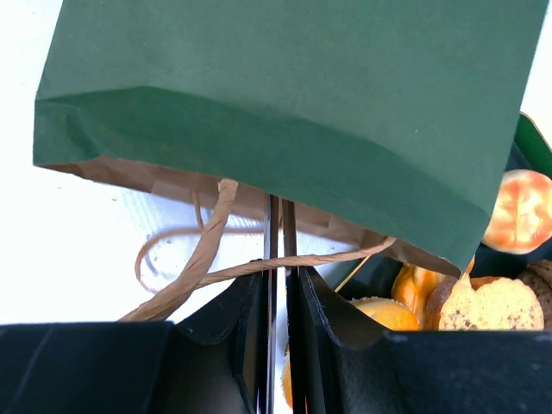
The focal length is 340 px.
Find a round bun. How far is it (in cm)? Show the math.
Pixel: (520, 226)
Edge pixels: (511, 253), (538, 173)
Span in the image = √((538 - 511)² + (253 - 173)²) = 84 px
Physical span ≈ 7.2 cm
Distance = focal length · physical span / span in the image = 340 · 7.2 / 84 = 29.1 cm
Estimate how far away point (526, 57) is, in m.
0.170
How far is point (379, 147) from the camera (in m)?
0.156
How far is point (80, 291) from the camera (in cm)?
24.4
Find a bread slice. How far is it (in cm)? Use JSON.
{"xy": [497, 304], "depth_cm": 26.6}
